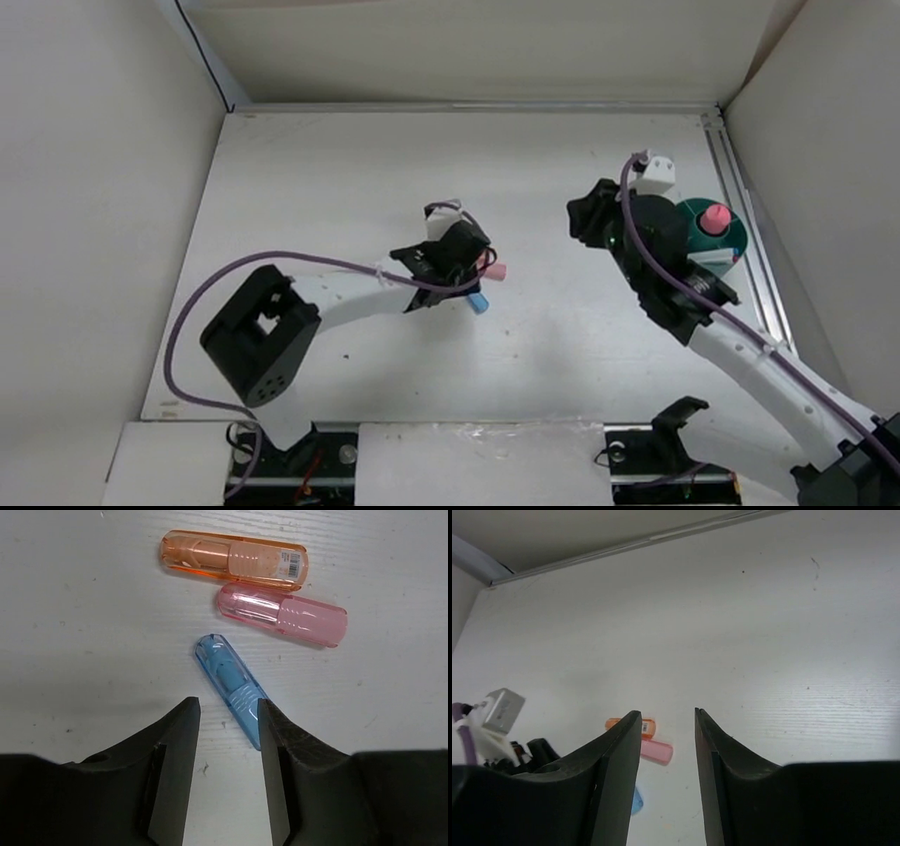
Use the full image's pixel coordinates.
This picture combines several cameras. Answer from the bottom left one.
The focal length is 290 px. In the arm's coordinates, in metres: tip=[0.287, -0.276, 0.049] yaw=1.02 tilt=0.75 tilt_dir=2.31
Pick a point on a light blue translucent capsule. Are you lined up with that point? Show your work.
Light blue translucent capsule: pixel (231, 684)
Spot straight below the gripper: (216, 690)
Error right in the picture ≈ 0.008 m
Error up in the picture ≈ 0.004 m
Picture right, in the arm's axes = (cos(yaw), sin(yaw)) = (cos(1.02), sin(1.02)) = (0.523, 0.852)
Picture up, in the arm's axes = (-sin(yaw), cos(yaw)) = (-0.852, 0.523)
Move = error right × picture right + error up × picture up = 0.008 × (0.523, 0.852) + 0.004 × (-0.852, 0.523) = (0.001, 0.009) m
Target = tip + move = (0.287, -0.276) + (0.001, 0.009) = (0.288, -0.267) m
Distance to move = √(0.001² + 0.009²) = 0.009 m
Lined up (within 0.02 m)? 0.009 < 0.02, so yes
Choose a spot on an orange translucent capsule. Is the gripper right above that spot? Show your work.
Orange translucent capsule: pixel (233, 560)
Spot straight below the gripper: (216, 690)
Error right in the picture ≈ 0.010 m
Error up in the picture ≈ 0.075 m
Picture right, in the arm's axes = (cos(yaw), sin(yaw)) = (cos(1.02), sin(1.02)) = (0.523, 0.852)
Picture up, in the arm's axes = (-sin(yaw), cos(yaw)) = (-0.852, 0.523)
Move = error right × picture right + error up × picture up = 0.010 × (0.523, 0.852) + 0.075 × (-0.852, 0.523) = (-0.059, 0.048) m
Target = tip + move = (0.287, -0.276) + (-0.059, 0.048) = (0.228, -0.228) m
Distance to move = √((-0.059)² + 0.048²) = 0.076 m
Lined up (within 0.02 m)? 0.076 ≥ 0.02, so no
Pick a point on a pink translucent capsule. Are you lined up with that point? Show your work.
Pink translucent capsule: pixel (281, 614)
Spot straight below the gripper: (216, 690)
Error right in the picture ≈ 0.039 m
Error up in the picture ≈ 0.045 m
Picture right, in the arm's axes = (cos(yaw), sin(yaw)) = (cos(1.02), sin(1.02)) = (0.523, 0.852)
Picture up, in the arm's axes = (-sin(yaw), cos(yaw)) = (-0.852, 0.523)
Move = error right × picture right + error up × picture up = 0.039 × (0.523, 0.852) + 0.045 × (-0.852, 0.523) = (-0.018, 0.057) m
Target = tip + move = (0.287, -0.276) + (-0.018, 0.057) = (0.269, -0.219) m
Distance to move = √((-0.018)² + 0.057²) = 0.060 m
Lined up (within 0.02 m)? 0.060 ≥ 0.02, so no
